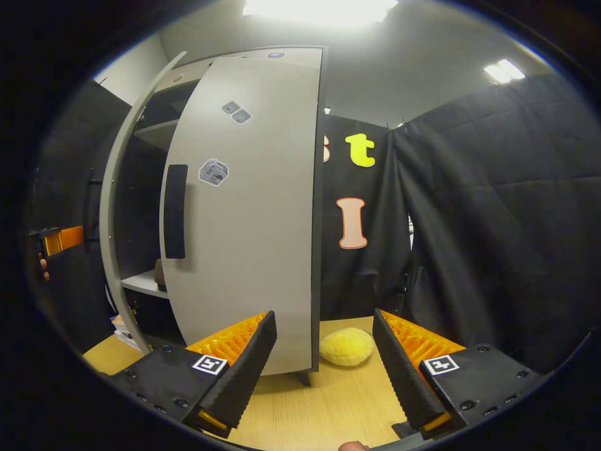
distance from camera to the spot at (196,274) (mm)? 258
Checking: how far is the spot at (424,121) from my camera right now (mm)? 839
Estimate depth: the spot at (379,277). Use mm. 1101
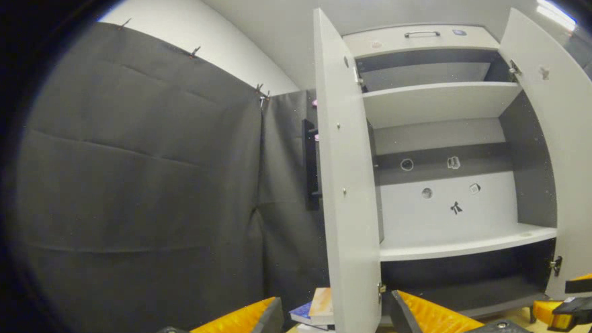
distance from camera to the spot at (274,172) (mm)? 1179
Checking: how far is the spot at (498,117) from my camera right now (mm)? 476
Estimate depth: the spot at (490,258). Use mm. 403
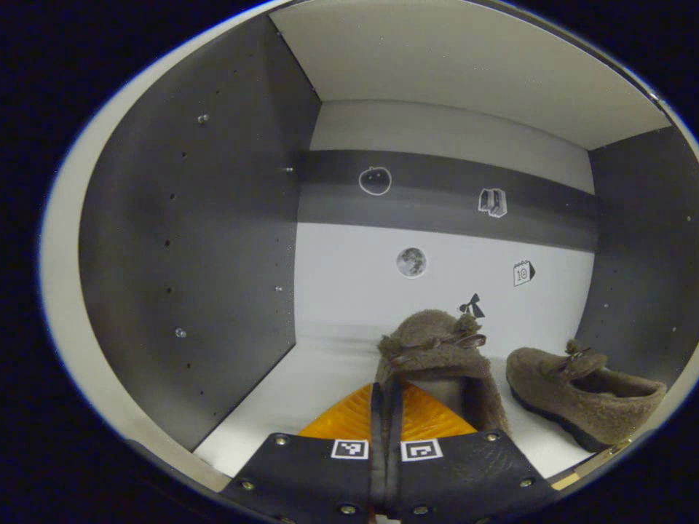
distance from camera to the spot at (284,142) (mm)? 216
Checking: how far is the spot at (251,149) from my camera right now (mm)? 168
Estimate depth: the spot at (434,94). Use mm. 219
